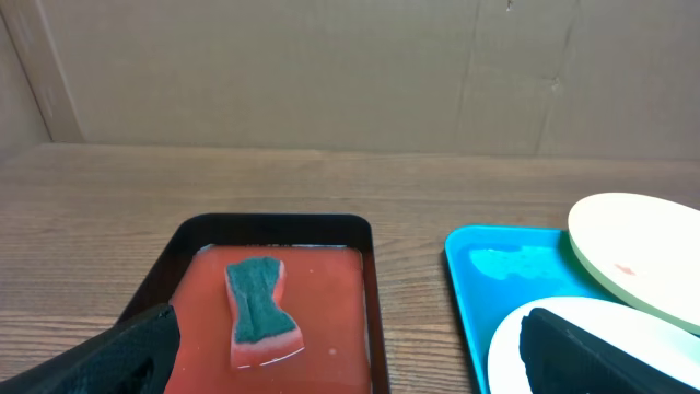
Please find the distance between the sponge seen at (266, 335) and the gripper's fingertips. Give it in centimetres.
=> Right now, the sponge seen at (266, 335) is 18.0 centimetres from the gripper tips.
What's the horizontal offset of the tray seen at (514, 264) from the tool tip in this view in centimetres?
=> The lateral offset of the tray seen at (514, 264) from the gripper fingertips is 16.8 centimetres right.
Checking: how far is the tray seen at (514, 264) from my camera right now in centimetres?
=> The estimated depth of the tray seen at (514, 264) from the camera is 36.3 centimetres.
